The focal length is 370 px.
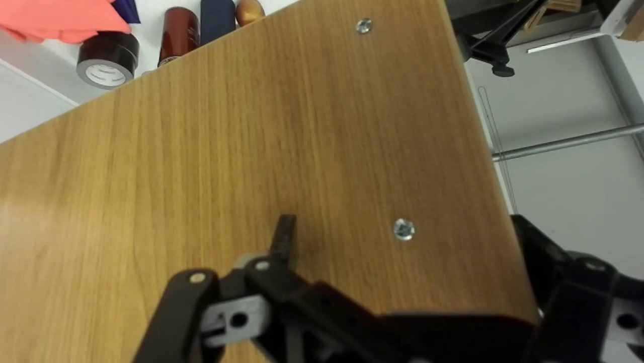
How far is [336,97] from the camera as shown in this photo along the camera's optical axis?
0.550 feet

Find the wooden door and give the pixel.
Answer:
(226, 151)

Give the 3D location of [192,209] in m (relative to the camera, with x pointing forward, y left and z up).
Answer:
(0.185, 0.066, -0.014)

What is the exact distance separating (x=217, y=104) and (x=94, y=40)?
0.793 metres

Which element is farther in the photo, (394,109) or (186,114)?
(186,114)

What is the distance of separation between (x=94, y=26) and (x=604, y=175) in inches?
77.31

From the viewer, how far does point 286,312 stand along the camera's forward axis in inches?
3.71

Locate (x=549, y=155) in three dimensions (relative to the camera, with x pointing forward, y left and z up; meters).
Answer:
(1.737, -1.063, 0.127)

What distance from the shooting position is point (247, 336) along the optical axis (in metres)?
0.115

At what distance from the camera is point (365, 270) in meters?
0.142

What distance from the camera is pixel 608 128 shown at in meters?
1.746

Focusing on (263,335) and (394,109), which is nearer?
(263,335)

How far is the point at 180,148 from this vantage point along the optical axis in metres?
0.199

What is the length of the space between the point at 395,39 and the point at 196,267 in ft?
0.453

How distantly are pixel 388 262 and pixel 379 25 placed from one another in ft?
0.345

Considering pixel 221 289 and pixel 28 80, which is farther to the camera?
pixel 28 80

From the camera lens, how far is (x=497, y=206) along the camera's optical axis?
0.128 meters

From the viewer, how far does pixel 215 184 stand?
0.183m
